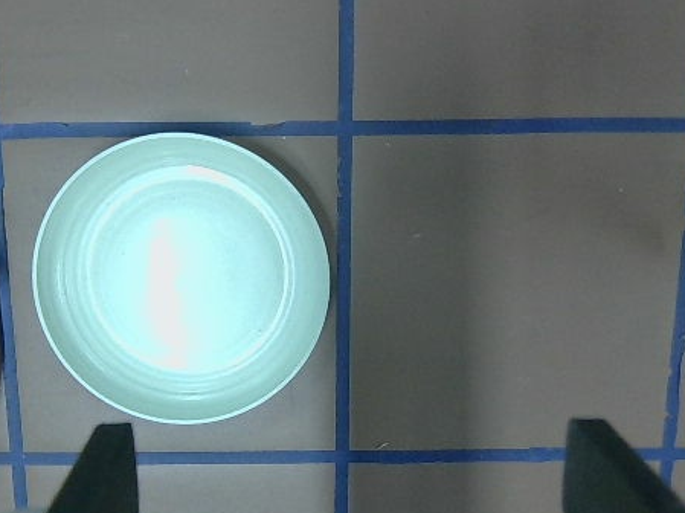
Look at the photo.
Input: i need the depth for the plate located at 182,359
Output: From the viewpoint of this photo, the plate located at 182,359 is 49.7 cm away.
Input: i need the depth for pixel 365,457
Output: From the viewpoint of this photo, pixel 365,457 is 52.6 cm away.
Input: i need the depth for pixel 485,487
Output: From the viewpoint of this photo, pixel 485,487 is 53.6 cm away.
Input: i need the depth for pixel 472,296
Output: From the viewpoint of this photo, pixel 472,296 is 51.0 cm away.
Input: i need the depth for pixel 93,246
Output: From the viewpoint of this photo, pixel 93,246 is 47.9 cm away.
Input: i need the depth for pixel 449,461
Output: From the viewpoint of this photo, pixel 449,461 is 53.1 cm away.
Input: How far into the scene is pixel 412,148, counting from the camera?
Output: From the look of it, pixel 412,148 is 48.9 cm from the camera.
